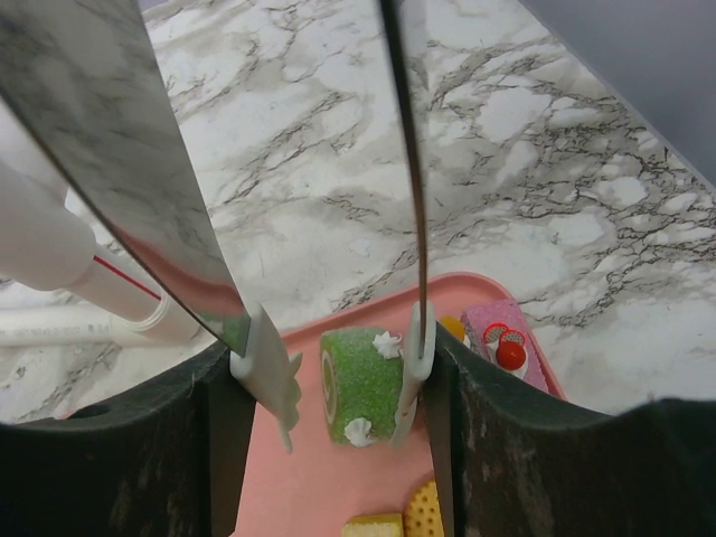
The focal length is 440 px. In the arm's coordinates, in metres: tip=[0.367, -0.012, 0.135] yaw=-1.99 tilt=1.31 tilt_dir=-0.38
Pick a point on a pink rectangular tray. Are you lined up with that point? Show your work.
Pink rectangular tray: at (304, 492)
Going straight down, the gripper lands at: (368, 365)
Error right in the picture: about -0.046 m
Error up in the picture: about -0.054 m
Picture right, in the arm's axes = (cos(yaw), sin(yaw)) = (cos(-1.99), sin(-1.99)) = (-0.407, -0.913)
Picture up, in the arm's axes = (-sin(yaw), cos(yaw)) = (0.913, -0.407)
Move = error right * picture right + error up * picture up = -0.046 * (-0.407, -0.913) + (-0.054) * (0.913, -0.407) = (-0.031, 0.064) m
New position = tip + move = (0.367, -0.012) + (-0.031, 0.064) = (0.336, 0.052) m
Length of the move = sqrt((-0.031)^2 + 0.064^2) = 0.071 m
Lined up (within 0.02 m)? 0.071 >= 0.02, so no
